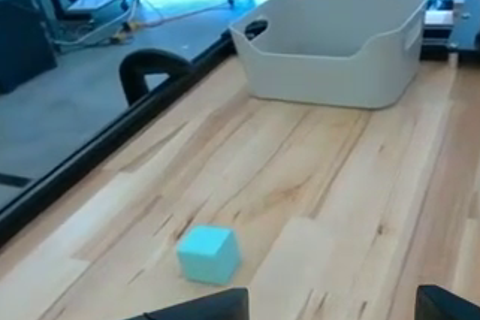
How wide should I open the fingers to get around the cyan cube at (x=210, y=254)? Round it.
Approx. 4 centimetres
